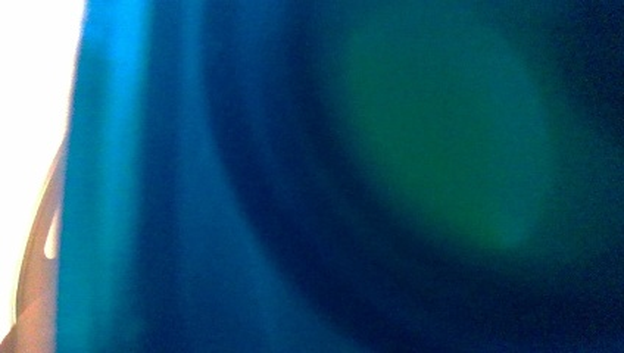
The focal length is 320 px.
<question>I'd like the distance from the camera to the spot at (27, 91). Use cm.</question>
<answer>21 centimetres</answer>
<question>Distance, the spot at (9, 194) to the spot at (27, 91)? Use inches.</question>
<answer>3 inches</answer>
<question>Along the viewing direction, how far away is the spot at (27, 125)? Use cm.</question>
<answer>21 centimetres</answer>
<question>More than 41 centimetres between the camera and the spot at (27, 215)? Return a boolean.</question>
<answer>false</answer>
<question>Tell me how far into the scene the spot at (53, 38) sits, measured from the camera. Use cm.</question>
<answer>22 centimetres</answer>
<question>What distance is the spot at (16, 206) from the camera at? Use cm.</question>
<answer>20 centimetres</answer>
